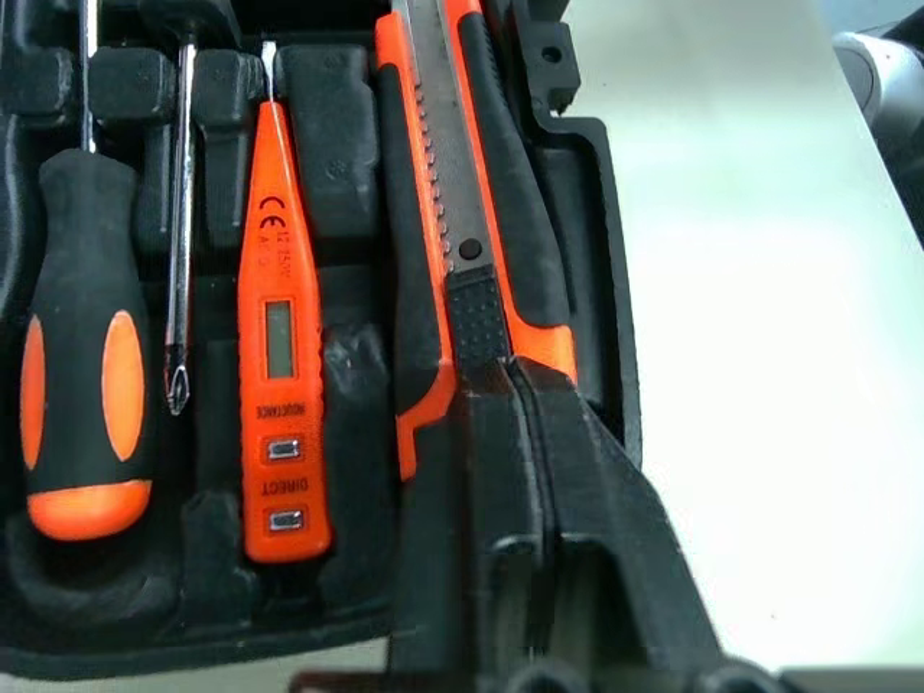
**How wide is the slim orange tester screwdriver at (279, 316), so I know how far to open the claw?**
16 mm

